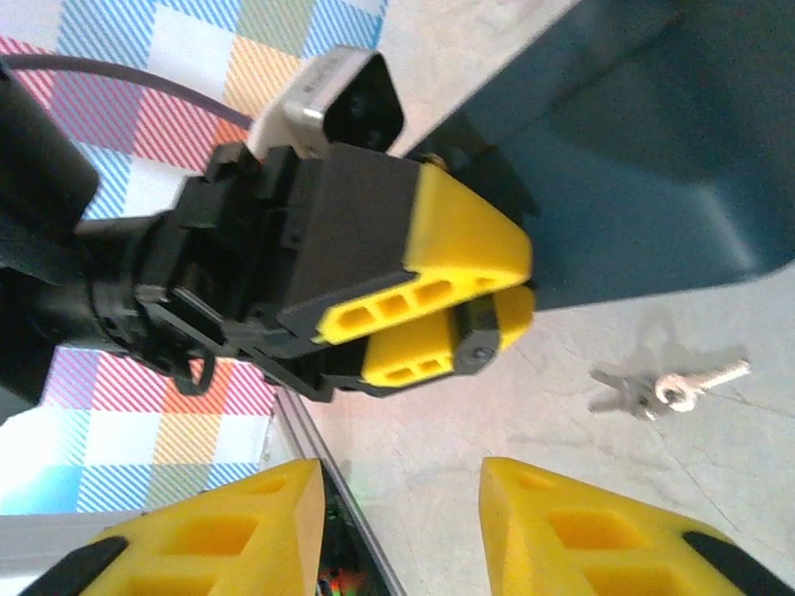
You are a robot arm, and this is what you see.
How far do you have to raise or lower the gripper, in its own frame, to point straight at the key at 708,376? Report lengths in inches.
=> Down 2.0in
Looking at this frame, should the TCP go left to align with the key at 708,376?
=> Nope
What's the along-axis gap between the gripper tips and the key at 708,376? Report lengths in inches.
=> About 4.2in
